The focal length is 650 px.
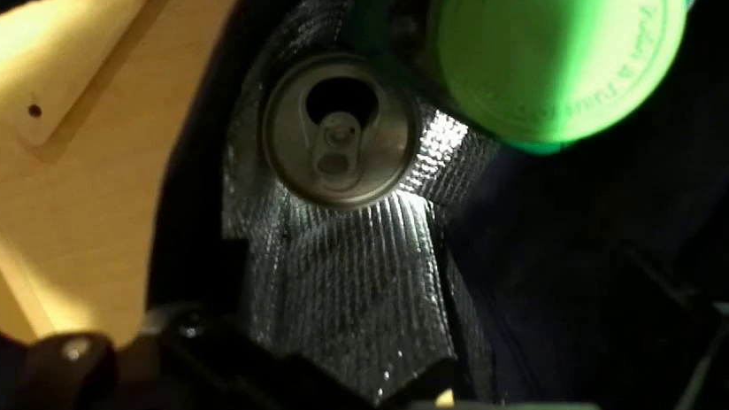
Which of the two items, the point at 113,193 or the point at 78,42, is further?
the point at 113,193

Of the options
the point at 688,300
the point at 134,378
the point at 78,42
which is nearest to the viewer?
the point at 134,378

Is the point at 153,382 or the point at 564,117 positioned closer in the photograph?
the point at 153,382

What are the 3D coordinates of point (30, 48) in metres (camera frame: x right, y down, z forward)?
(-0.188, -0.088, 0.347)

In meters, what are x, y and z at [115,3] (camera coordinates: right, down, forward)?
(-0.133, -0.108, 0.333)

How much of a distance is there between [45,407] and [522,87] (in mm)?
131

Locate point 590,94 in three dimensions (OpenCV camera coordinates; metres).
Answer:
(0.057, -0.028, 0.171)

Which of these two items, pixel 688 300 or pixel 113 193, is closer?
pixel 688 300

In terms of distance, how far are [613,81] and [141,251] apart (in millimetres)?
325

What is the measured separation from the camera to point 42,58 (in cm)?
34.9

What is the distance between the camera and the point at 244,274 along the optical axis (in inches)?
5.32

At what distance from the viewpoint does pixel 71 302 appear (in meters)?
0.429

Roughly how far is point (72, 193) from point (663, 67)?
34.0cm

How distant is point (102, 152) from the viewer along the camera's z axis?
37.9 centimetres

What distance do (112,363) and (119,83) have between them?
28.9 cm

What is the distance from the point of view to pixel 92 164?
382 millimetres

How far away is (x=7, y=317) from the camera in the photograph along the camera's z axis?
49.5 centimetres

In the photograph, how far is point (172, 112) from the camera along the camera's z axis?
1.212ft

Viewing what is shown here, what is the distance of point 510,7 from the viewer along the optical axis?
0.524ft

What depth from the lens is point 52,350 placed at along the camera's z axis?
102mm

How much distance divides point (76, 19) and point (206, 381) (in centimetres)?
30.2

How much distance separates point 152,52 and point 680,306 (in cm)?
30.2

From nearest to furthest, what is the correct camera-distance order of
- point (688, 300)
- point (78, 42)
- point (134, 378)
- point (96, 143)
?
point (134, 378) < point (688, 300) < point (78, 42) < point (96, 143)
